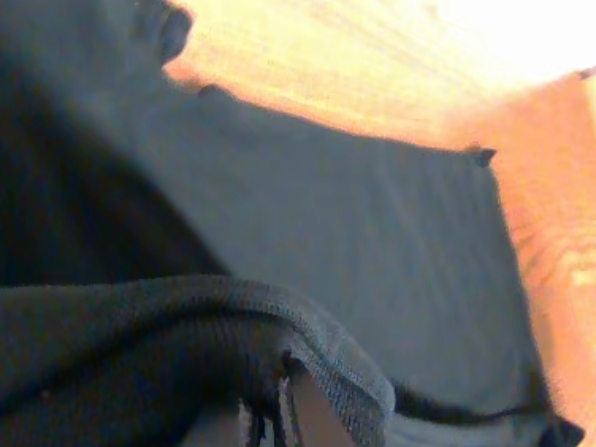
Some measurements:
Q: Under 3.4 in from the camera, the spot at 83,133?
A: No.
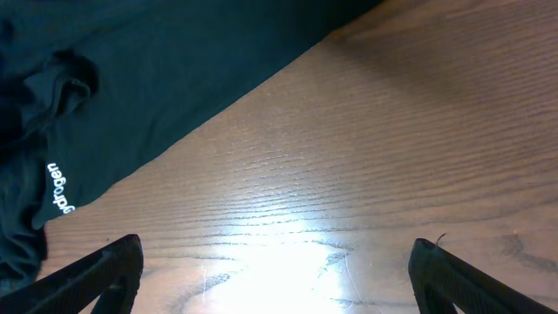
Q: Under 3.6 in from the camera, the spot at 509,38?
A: No.
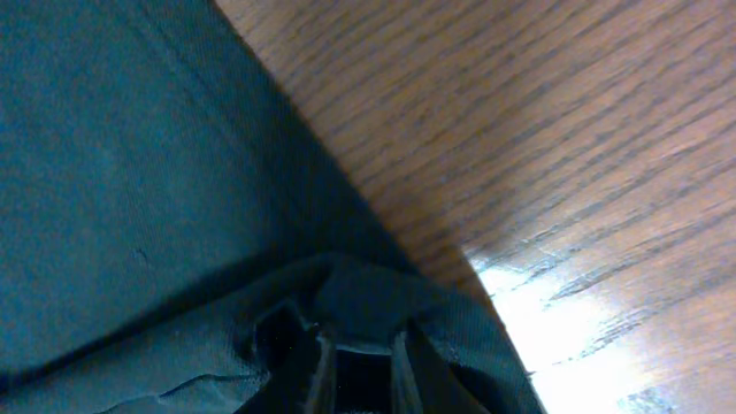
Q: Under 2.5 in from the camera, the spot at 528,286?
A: No.
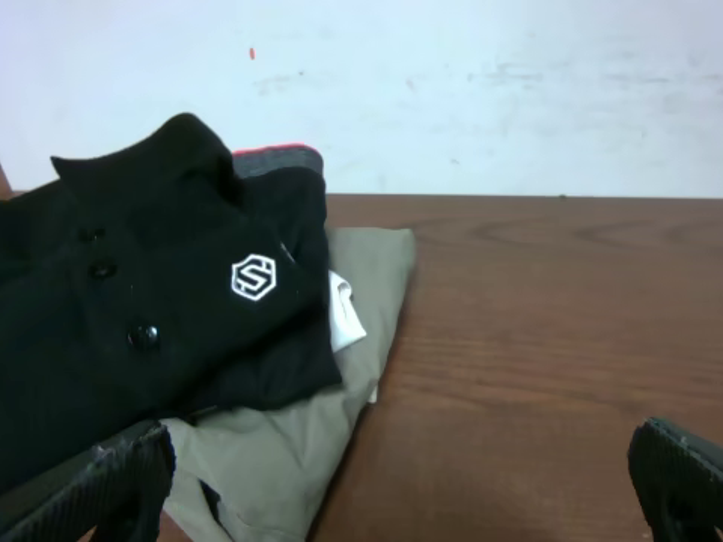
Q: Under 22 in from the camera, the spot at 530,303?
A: Yes.
